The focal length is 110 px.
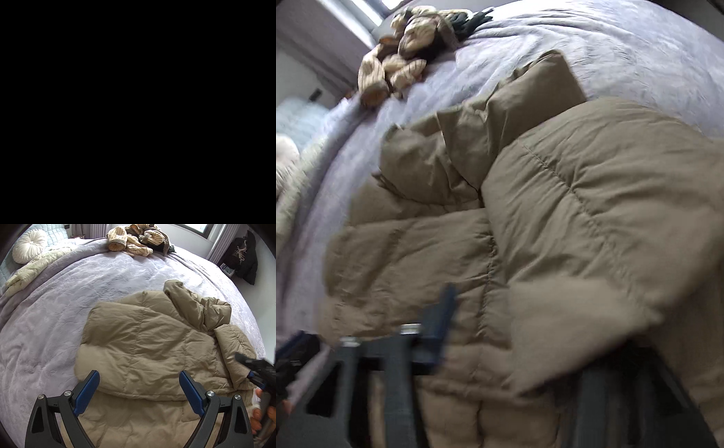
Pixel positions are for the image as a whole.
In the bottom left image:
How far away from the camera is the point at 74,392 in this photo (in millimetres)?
68

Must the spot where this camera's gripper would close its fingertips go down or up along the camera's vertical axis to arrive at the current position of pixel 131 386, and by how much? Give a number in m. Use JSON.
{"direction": "down", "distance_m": 0.029}

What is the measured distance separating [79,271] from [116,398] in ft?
1.462

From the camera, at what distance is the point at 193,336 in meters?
0.201

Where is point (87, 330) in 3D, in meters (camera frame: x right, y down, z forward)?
(-0.088, -0.021, 0.167)

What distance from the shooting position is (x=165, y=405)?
145 mm

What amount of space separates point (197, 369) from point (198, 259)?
1.050 metres

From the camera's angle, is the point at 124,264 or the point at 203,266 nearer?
the point at 124,264

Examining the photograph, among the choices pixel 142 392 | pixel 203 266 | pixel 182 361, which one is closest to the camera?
pixel 142 392

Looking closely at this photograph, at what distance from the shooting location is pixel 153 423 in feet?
0.422

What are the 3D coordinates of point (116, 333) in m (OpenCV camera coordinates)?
(-0.036, -0.013, 0.170)

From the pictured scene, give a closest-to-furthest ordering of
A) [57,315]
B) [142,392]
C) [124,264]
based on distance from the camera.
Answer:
[142,392] → [57,315] → [124,264]

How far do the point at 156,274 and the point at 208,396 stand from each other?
16.12 inches

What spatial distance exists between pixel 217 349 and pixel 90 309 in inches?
12.69

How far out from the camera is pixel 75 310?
0.222m

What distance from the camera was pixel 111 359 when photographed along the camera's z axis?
154mm

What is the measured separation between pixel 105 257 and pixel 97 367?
1.674 feet

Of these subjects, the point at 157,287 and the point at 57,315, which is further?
the point at 157,287

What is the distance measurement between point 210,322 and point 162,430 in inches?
10.19

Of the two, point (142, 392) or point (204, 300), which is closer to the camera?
point (142, 392)

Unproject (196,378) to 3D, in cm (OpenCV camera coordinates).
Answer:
(10.0, 6.5, 16.0)

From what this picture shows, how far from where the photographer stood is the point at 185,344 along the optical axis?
18.7cm

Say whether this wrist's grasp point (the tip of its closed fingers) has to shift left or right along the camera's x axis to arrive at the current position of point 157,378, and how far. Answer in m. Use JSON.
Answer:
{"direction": "right", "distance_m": 0.026}

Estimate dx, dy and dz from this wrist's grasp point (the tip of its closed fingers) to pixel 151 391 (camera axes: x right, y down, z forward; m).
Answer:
(0.018, 0.036, 0.011)

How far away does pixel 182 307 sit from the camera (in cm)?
21.8

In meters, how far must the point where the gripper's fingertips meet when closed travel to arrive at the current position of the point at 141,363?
0.031

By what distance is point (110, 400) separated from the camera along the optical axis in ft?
0.440
